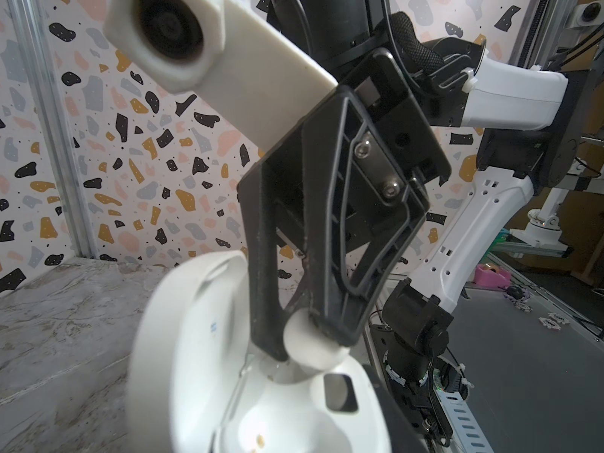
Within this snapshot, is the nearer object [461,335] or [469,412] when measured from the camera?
[469,412]

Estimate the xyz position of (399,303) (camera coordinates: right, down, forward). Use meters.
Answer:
(0.145, 0.108, 0.372)

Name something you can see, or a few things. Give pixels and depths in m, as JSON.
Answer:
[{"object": "white bean-sized plastic earbud", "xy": [310, 345], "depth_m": 0.071}]

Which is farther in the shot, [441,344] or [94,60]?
[94,60]

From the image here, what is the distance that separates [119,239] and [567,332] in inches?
44.75

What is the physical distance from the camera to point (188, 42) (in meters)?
0.096

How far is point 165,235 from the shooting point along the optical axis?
2.294ft

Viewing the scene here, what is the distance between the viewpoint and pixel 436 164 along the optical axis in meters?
0.121

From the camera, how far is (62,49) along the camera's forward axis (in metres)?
0.561

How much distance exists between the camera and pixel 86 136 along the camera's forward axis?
2.028 feet

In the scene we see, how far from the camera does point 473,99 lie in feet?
0.771

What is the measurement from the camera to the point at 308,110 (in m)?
0.122

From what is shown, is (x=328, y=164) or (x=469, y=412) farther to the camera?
(x=469, y=412)

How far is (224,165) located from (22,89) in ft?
1.354

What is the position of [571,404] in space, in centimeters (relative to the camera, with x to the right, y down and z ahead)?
(44.1, 27.1, 40.1)

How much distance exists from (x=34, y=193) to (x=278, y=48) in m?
0.750

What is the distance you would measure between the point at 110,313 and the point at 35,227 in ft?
0.970

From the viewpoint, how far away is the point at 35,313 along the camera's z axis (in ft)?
1.519
